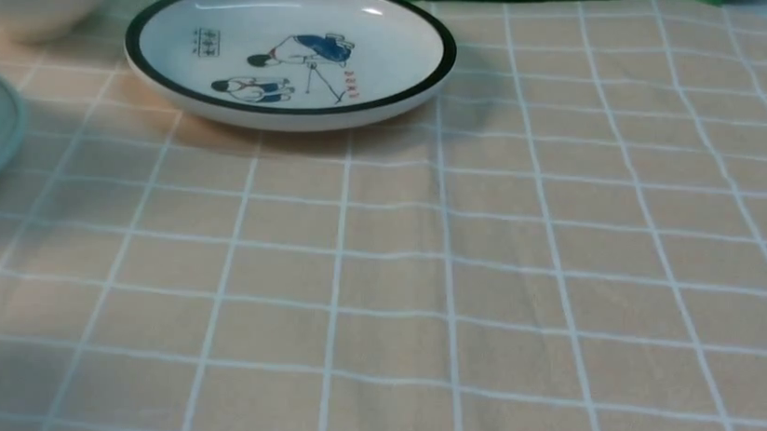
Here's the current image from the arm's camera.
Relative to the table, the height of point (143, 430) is 0 mm.
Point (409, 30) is 17 mm above the table.
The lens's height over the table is 227 mm.
